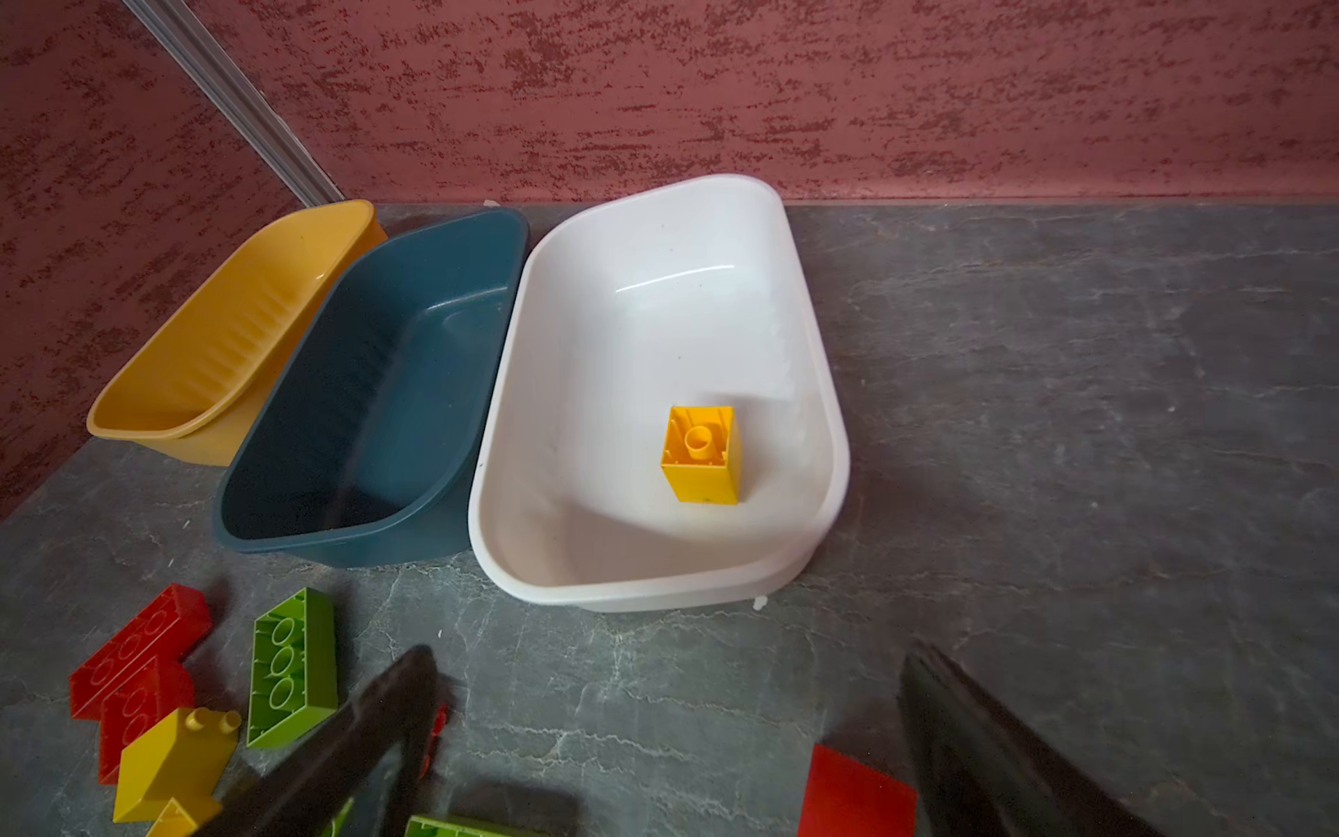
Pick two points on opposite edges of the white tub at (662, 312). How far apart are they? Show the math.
Physical span: about 16.2 cm
Opposite edges: (482, 449), (826, 362)
Apparent span = sqrt((826 - 482)^2 + (449 - 362)^2) = 355 px
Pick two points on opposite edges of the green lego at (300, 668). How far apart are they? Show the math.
Physical span: about 4.5 cm
Opposite edges: (252, 666), (336, 671)
Apparent span = sqrt((336 - 252)^2 + (671 - 666)^2) = 84 px
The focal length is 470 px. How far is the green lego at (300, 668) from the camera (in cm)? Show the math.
Distance from the camera = focal length * physical span / apparent span = 470 * 4.5 / 84 = 25.2 cm
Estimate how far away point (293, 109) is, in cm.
55.6
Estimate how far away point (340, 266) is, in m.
0.378
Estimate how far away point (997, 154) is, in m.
0.321
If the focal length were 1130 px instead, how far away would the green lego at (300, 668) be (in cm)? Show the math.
Distance from the camera = focal length * physical span / apparent span = 1130 * 4.5 / 84 = 60.5 cm
